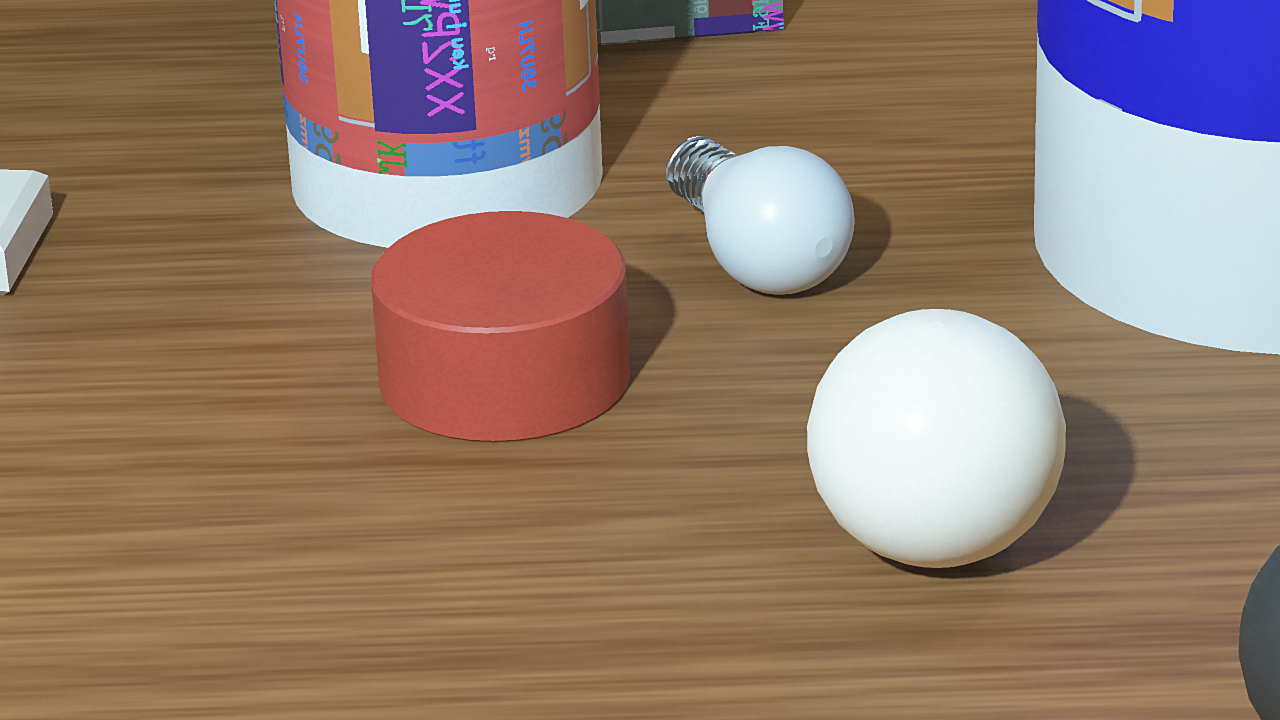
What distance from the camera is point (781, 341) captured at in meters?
0.650

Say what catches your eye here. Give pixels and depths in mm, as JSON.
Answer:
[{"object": "cylinder", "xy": [501, 325], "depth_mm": 614}]

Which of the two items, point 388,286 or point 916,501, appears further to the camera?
point 388,286

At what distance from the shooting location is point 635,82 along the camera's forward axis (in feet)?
2.438

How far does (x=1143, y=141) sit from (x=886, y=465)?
3.89 inches

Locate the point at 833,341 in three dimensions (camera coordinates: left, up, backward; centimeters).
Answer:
(-3.3, 0.3, -65.0)

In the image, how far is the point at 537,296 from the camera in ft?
2.041

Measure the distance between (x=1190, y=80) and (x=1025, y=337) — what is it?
2.20 inches

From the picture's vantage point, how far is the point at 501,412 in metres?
0.620

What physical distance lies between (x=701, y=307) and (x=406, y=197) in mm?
59

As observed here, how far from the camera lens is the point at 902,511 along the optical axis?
0.566 meters

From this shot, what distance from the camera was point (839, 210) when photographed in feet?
2.143

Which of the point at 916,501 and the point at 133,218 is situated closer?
the point at 916,501

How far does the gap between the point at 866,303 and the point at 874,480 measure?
0.327ft

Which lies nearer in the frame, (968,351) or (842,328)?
(968,351)

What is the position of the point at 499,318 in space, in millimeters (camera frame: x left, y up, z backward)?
(23, 7, -616)

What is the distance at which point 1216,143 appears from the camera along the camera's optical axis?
0.625 metres

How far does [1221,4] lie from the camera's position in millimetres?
612
